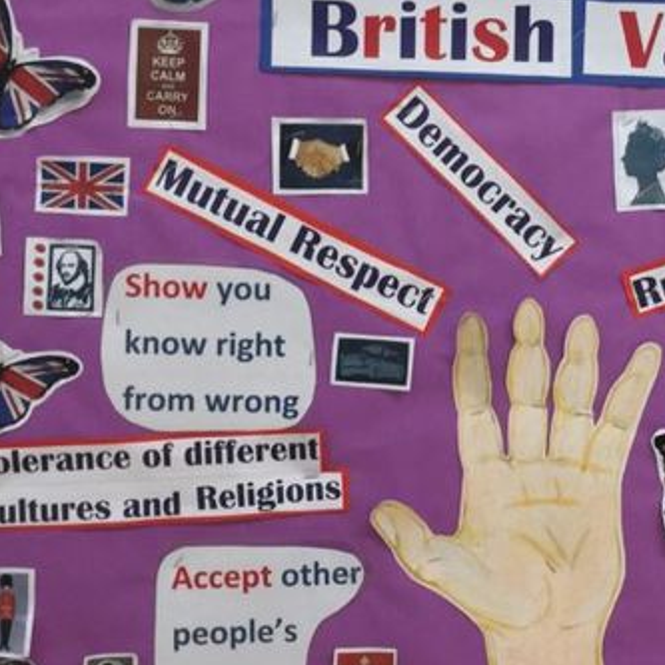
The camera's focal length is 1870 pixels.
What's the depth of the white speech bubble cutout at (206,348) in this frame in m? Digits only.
1.66

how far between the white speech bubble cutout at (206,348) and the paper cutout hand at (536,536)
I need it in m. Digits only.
0.34

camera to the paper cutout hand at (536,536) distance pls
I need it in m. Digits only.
1.67

